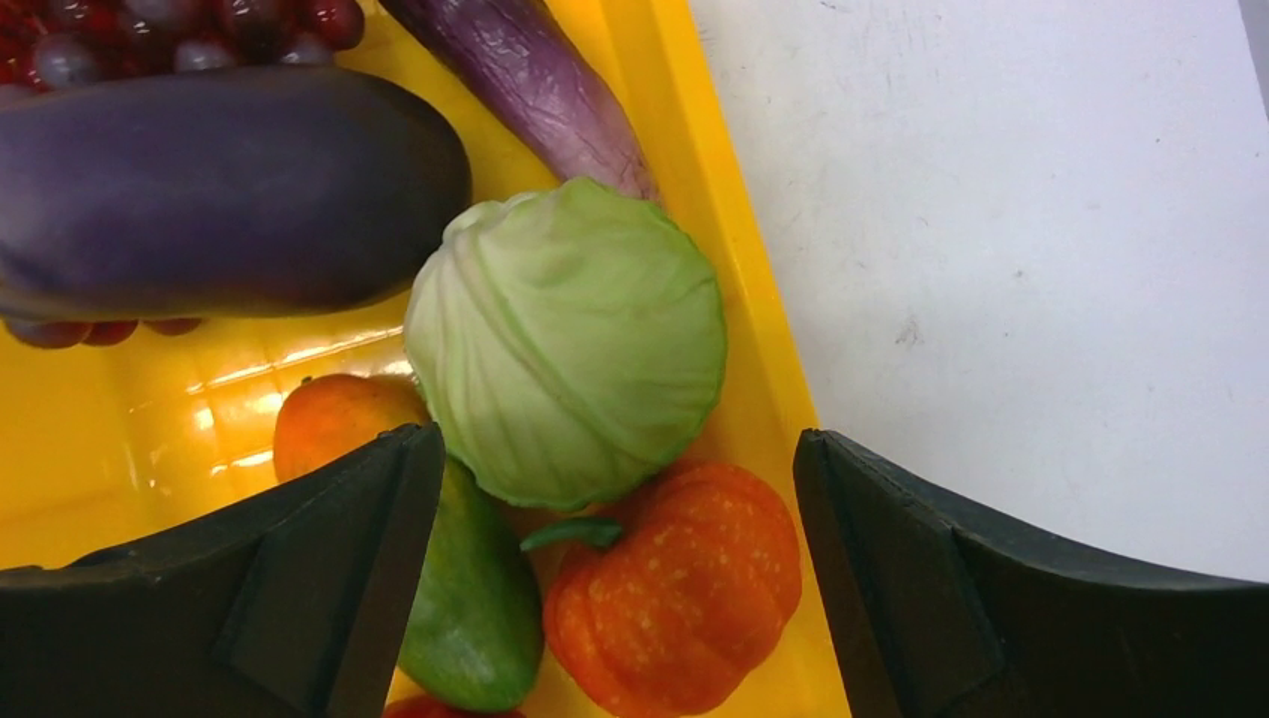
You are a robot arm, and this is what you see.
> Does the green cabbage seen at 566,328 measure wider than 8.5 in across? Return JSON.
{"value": false}
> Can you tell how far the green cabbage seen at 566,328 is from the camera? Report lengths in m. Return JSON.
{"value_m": 0.166}
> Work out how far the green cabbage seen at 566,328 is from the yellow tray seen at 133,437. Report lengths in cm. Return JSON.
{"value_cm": 18.1}
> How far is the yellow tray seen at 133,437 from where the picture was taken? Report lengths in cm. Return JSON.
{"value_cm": 23.3}
